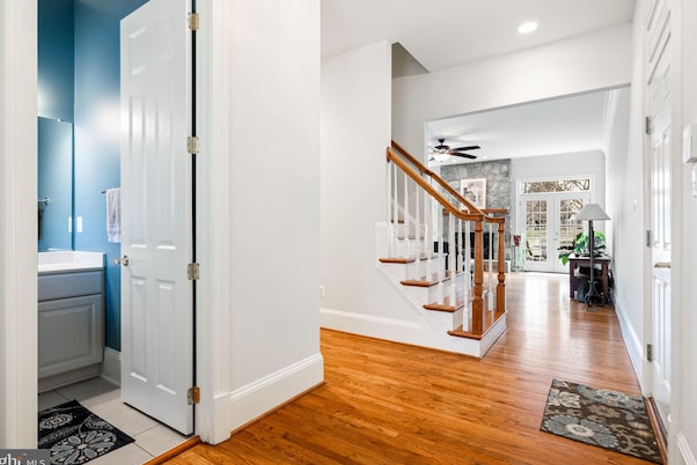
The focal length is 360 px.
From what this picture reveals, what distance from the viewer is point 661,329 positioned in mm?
2200

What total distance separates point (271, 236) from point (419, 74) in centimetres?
334

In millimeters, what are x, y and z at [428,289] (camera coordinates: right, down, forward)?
(740, 529, 3393)

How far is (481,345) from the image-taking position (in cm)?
312

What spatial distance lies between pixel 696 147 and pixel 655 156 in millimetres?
1277

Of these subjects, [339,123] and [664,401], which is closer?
[664,401]

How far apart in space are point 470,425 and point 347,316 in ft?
6.21

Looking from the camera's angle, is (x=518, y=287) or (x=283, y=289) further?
(x=518, y=287)

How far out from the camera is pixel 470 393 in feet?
7.99

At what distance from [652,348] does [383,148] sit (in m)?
2.58

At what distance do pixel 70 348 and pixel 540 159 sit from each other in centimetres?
1011

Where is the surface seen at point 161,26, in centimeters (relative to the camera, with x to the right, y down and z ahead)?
(-105, -116, 201)

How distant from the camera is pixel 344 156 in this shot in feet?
12.6

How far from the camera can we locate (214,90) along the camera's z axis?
5.92ft

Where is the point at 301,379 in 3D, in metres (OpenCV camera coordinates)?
(-0.31, 0.97, 2.39)

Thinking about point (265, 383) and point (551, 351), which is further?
point (551, 351)

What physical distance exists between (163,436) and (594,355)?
11.2 feet

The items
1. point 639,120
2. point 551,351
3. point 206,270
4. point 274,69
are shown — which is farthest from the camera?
point 551,351

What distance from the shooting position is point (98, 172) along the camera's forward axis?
267 cm

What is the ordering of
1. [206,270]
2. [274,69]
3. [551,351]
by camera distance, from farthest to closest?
1. [551,351]
2. [274,69]
3. [206,270]

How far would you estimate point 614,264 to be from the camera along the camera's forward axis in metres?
6.24

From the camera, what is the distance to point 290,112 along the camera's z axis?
2.33m

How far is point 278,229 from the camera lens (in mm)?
2237
